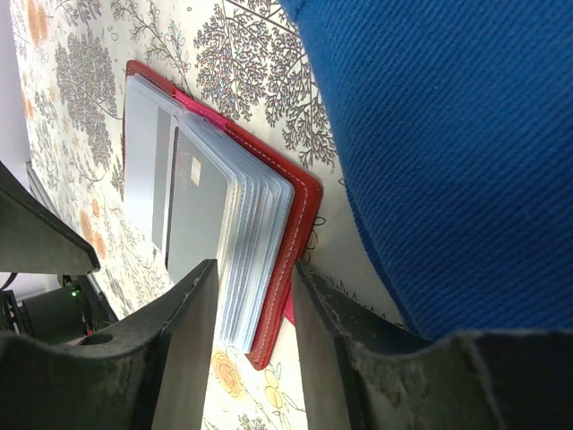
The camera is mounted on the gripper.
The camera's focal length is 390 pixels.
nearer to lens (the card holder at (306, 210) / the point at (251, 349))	the card holder at (306, 210)
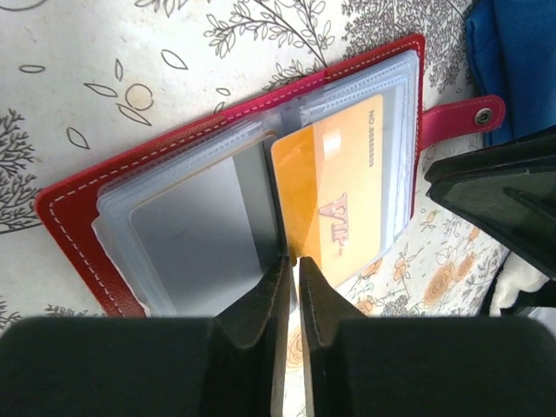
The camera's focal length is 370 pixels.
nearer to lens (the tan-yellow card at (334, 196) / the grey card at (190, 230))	the grey card
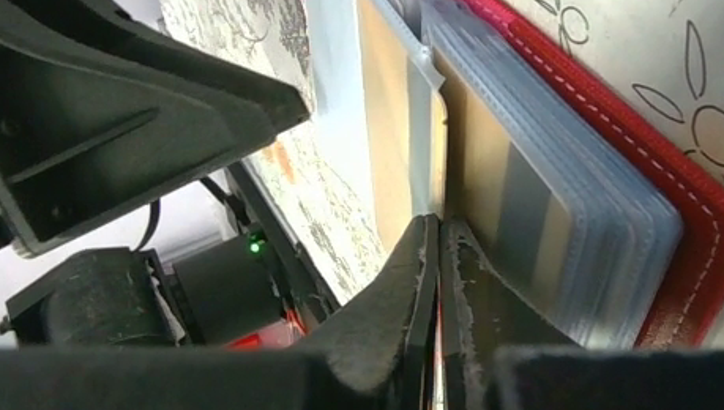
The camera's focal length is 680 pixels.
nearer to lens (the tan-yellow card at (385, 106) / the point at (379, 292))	the point at (379, 292)
